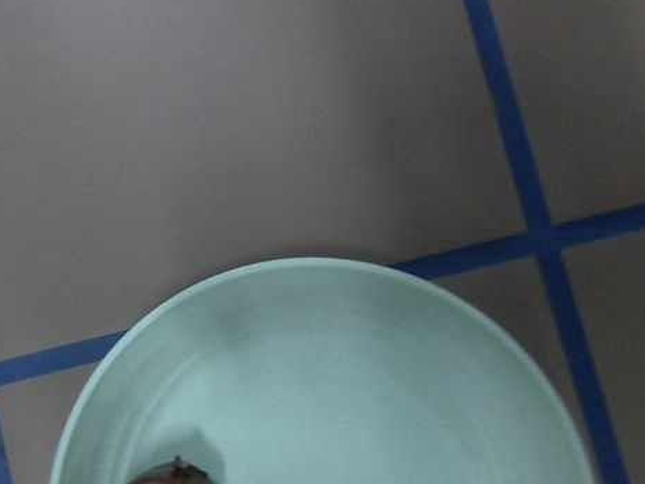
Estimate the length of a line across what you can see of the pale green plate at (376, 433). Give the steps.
Physical span ~ 19.0 cm
Edge pixels: (59, 449), (583, 449)
Apparent span = 583 - 59 = 524 px
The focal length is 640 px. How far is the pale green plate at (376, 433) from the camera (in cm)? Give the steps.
Distance from the camera = focal length * physical span / apparent span = 640 * 19.0 / 524 = 23.2 cm
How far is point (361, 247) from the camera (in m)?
0.263
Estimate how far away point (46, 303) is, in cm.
27.1
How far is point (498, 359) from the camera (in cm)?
23.9
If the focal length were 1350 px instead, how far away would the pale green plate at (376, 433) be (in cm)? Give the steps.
Distance from the camera = focal length * physical span / apparent span = 1350 * 19.0 / 524 = 49.0 cm
